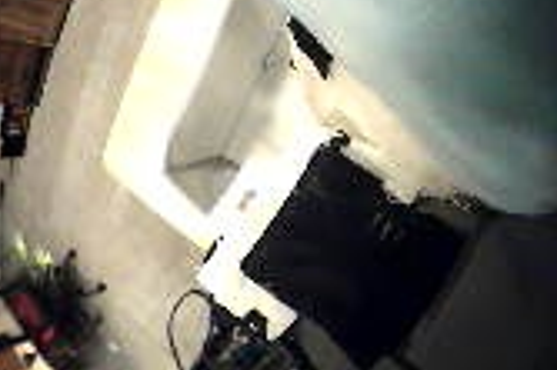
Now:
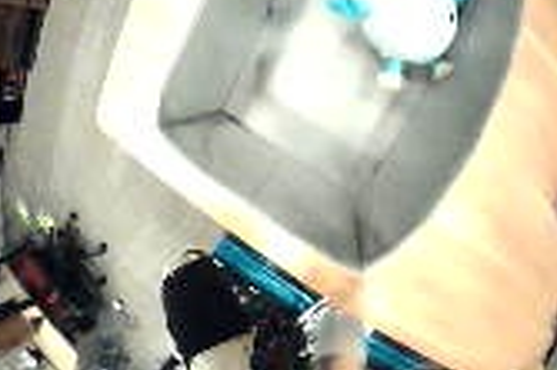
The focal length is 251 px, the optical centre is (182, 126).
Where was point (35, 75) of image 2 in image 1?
[40, 112]
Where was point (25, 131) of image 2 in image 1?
[27, 166]
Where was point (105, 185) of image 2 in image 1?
[105, 224]
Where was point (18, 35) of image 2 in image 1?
[27, 71]
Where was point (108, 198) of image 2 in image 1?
[108, 238]
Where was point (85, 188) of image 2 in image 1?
[85, 227]
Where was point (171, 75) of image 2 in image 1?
[176, 124]
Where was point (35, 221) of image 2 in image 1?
[31, 257]
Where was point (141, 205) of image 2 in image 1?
[142, 245]
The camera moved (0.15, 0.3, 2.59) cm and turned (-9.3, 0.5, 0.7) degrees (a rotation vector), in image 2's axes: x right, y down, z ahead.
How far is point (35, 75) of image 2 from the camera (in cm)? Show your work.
Same point in image 1: (40, 112)
Lens distortion: too large to triangulate
Depth ~ 207.4 cm
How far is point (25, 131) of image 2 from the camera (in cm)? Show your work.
Same point in image 1: (27, 166)
Lens distortion: too large to triangulate
Depth ~ 235.4 cm
